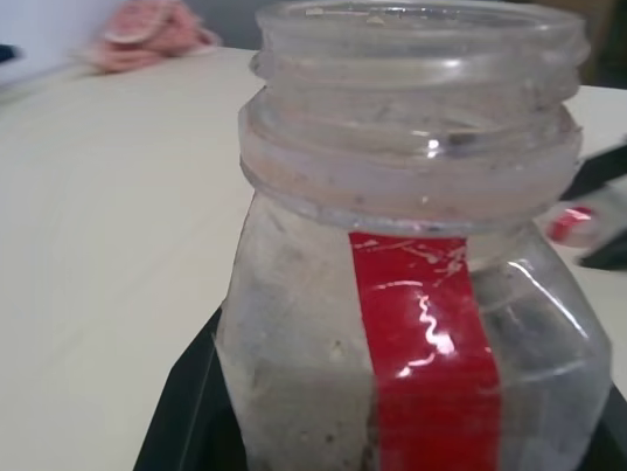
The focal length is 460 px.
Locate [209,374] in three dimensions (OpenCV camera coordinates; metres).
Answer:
(-0.014, 0.019, 0.065)

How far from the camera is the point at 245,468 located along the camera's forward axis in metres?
0.063

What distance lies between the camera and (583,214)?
28.1 cm

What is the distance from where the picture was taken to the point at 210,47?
29.14 inches

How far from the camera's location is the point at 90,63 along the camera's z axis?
65.4 centimetres

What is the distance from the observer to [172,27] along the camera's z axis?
68.6 cm

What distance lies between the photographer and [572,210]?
0.286 m

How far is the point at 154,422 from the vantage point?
6.2 cm

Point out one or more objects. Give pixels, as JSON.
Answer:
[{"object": "red label strip", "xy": [429, 354]}]

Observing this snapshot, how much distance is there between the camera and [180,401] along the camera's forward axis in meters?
0.063
